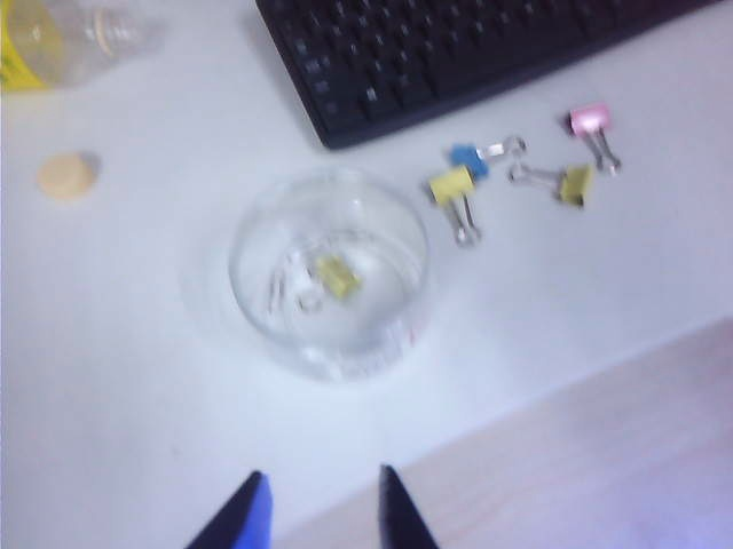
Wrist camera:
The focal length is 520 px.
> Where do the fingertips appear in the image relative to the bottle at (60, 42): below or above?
In the image, the fingertips are below the bottle at (60, 42).
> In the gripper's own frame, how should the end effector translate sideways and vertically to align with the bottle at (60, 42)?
The gripper should go 8.6 in to the left and 1.8 in up.
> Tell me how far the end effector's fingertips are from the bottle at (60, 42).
That's about 16.0 in.
